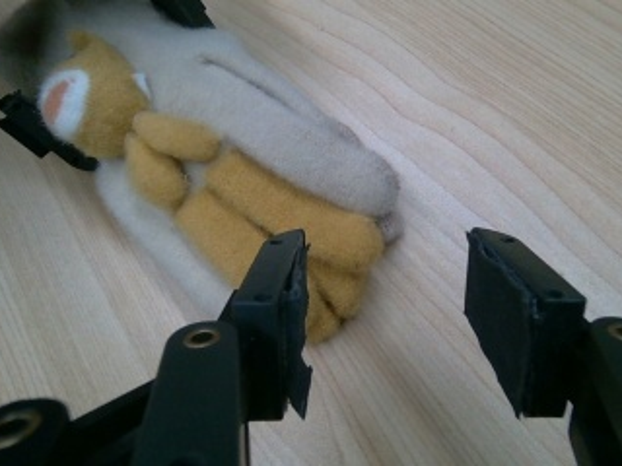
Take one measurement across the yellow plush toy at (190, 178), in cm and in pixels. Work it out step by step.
Physical size ≈ 13.3 cm
Endpoints: (42, 81), (362, 292)
Size in the image = sqrt((362 - 42)^2 + (292 - 81)^2) = 383 px
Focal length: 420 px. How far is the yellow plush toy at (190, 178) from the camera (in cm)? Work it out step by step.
Depth = focal length * physical size / size in the image = 420 * 13.3 / 383 = 14.6 cm
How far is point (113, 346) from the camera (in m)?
0.16
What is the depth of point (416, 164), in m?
0.18
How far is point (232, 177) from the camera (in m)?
0.15
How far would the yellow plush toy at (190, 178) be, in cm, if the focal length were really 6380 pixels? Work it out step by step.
Depth = focal length * physical size / size in the image = 6380 * 13.3 / 383 = 221.6 cm
